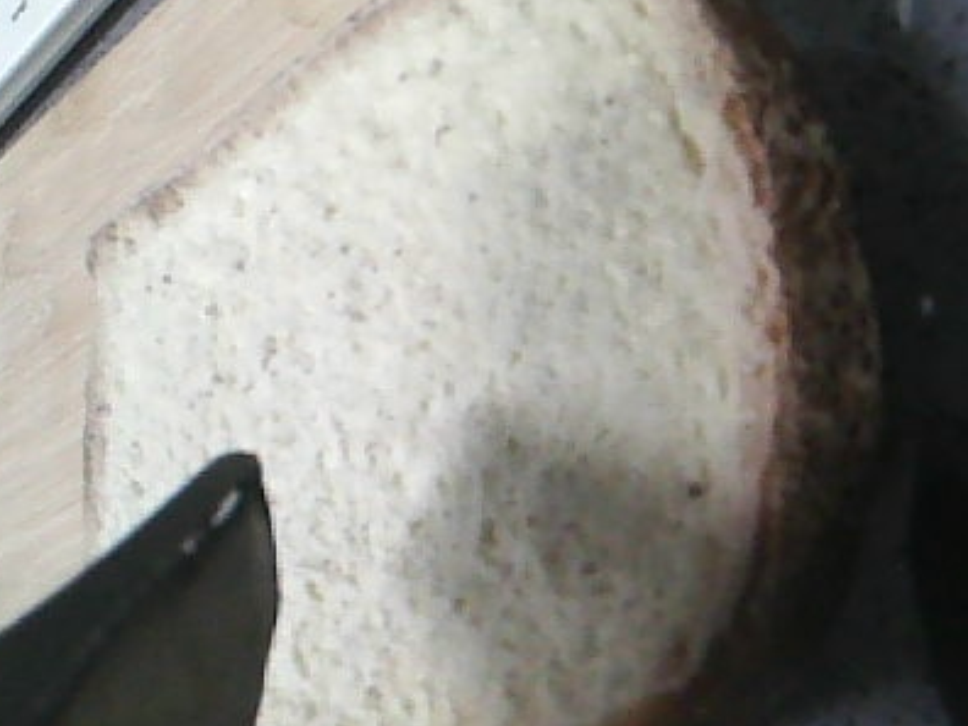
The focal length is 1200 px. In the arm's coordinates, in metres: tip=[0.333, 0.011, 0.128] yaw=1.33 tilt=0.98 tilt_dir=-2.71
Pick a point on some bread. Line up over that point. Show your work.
Bread: at (517, 287)
Where the gripper would land: (619, 530)
Offset right in the picture: about -0.015 m
Offset up in the picture: about 0.027 m
Picture right, in the arm's axes = (cos(yaw), sin(yaw)) = (cos(1.33), sin(1.33)) = (0.238, 0.971)
Picture up, in the arm's axes = (-sin(yaw), cos(yaw)) = (-0.971, 0.238)
Move = offset right * picture right + offset up * picture up = -0.015 * (0.238, 0.971) + 0.027 * (-0.971, 0.238) = (-0.030, -0.008) m
Target = tip + move = (0.333, 0.011) + (-0.030, -0.008) = (0.303, 0.003) m
Length of the move = sqrt((-0.030)^2 + (-0.008)^2) = 0.031 m
Lined up to begin with (within 0.02 m)? 0.031 >= 0.02, so no
